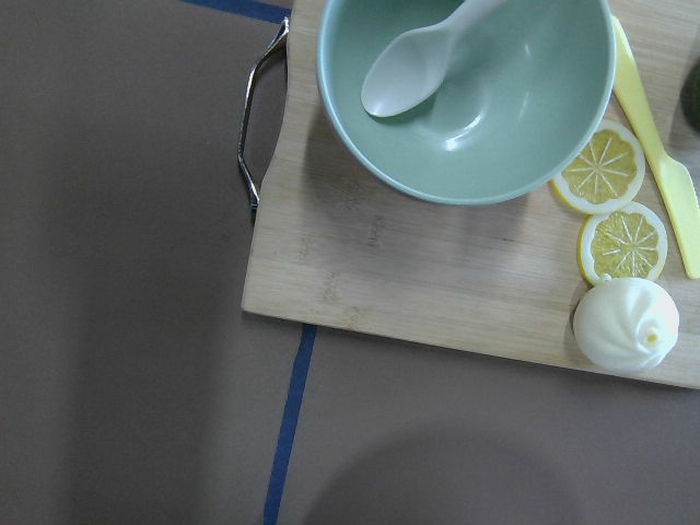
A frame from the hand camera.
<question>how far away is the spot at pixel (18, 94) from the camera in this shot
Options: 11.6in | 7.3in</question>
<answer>11.6in</answer>
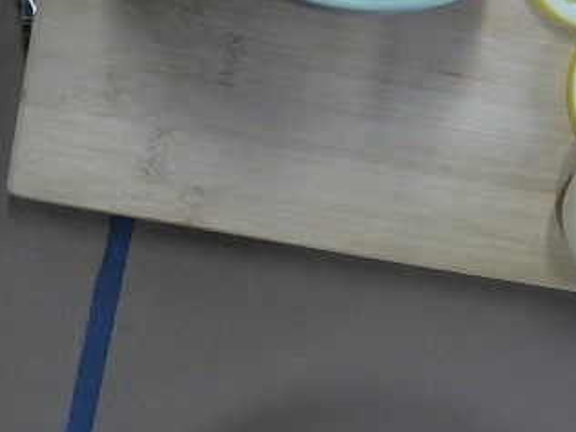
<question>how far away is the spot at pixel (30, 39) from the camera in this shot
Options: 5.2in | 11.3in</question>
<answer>11.3in</answer>
